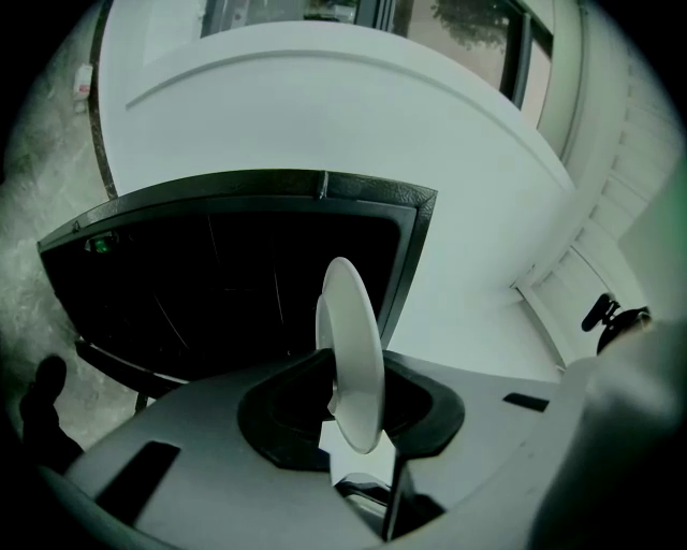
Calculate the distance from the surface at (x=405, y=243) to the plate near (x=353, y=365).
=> 120 mm
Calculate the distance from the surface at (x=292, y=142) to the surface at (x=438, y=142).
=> 401 mm
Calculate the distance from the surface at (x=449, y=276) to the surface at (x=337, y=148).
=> 753 mm
